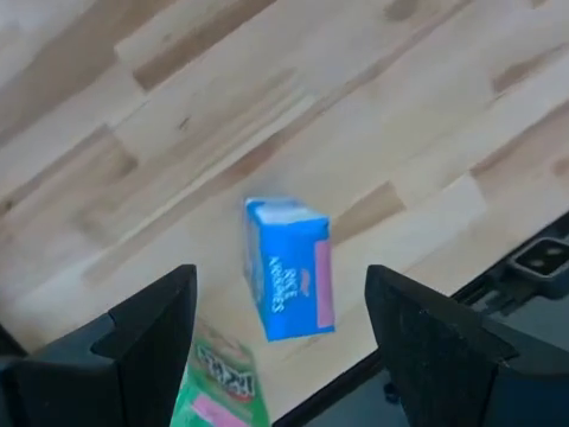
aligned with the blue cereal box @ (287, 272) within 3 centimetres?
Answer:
no
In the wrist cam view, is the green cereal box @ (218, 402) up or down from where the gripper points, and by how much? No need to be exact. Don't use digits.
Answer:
fourteen centimetres down
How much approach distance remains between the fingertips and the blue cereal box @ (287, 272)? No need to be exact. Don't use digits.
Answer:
ten centimetres
